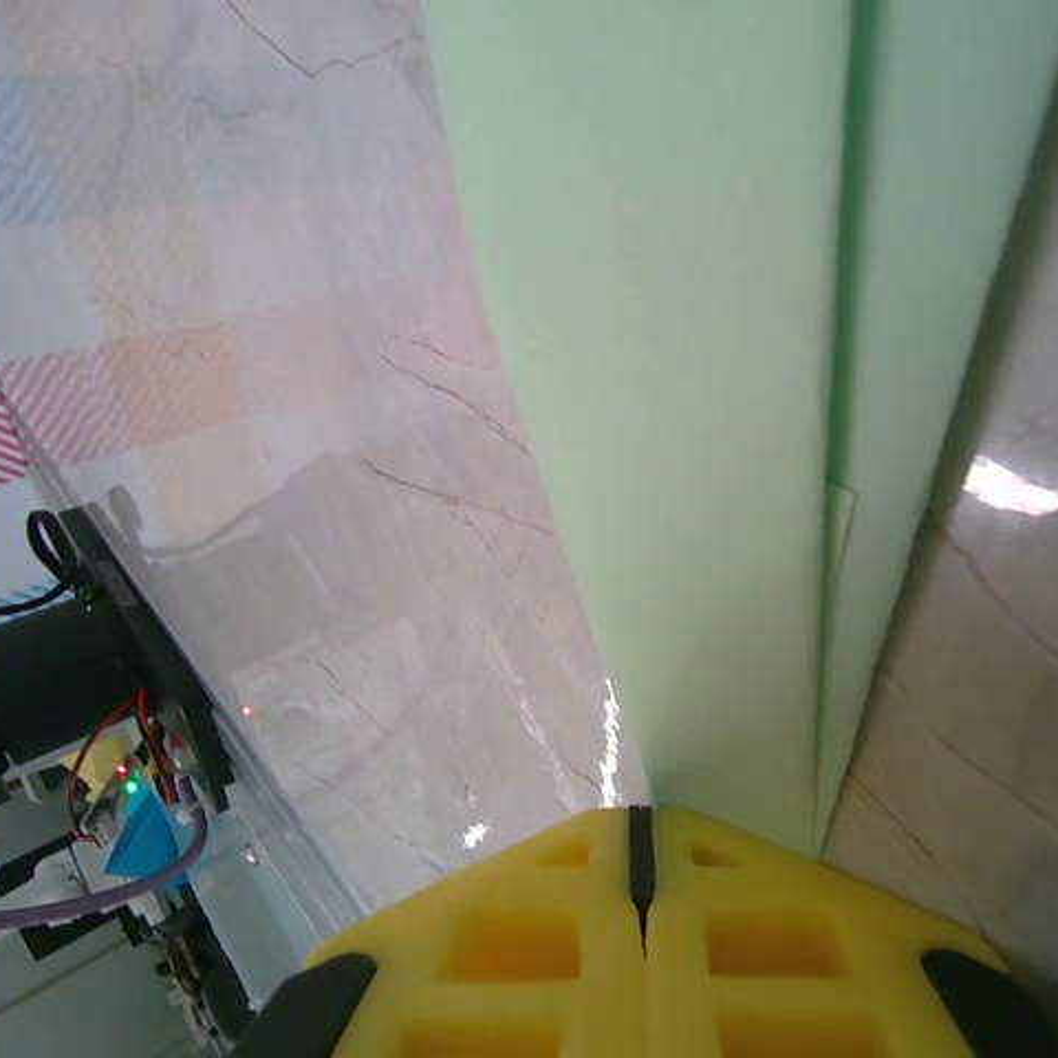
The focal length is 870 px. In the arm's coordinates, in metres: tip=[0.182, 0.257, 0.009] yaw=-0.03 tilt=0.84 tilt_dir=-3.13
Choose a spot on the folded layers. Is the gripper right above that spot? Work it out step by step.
Folded layers: at (686, 331)
Spot straight below the gripper: (671, 839)
Gap right in the picture ≈ 0.002 m
Gap up in the picture ≈ 0.057 m
Picture right, in the arm's axes = (cos(yaw), sin(yaw)) = (cos(-0.03), sin(-0.03)) = (1.000, -0.030)
Picture up, in the arm's axes = (-sin(yaw), cos(yaw)) = (0.030, 1.000)
Move = gap right · picture right + gap up · picture up = 0.002 · (1.000, -0.030) + 0.057 · (0.030, 1.000) = (0.004, 0.057) m
Target = tip + move = (0.182, 0.257) + (0.004, 0.057) = (0.186, 0.314) m
Length of the move = √(0.004² + 0.057²) = 0.057 m
Lined up (within 0.02 m)? 0.057 ≥ 0.02, so no
